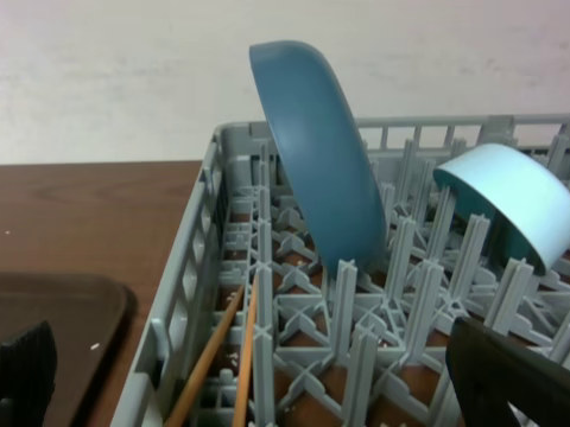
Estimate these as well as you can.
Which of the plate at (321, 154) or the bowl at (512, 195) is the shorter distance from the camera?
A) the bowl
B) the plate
B)
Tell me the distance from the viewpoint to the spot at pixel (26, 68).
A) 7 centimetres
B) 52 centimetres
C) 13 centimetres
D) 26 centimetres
B)
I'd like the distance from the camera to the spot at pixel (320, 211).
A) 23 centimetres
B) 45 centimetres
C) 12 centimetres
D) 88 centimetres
A)
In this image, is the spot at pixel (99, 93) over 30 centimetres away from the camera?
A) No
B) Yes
B)
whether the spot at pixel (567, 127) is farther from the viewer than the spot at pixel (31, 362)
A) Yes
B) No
A)
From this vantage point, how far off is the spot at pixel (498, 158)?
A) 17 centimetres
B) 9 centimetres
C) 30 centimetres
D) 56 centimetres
C)
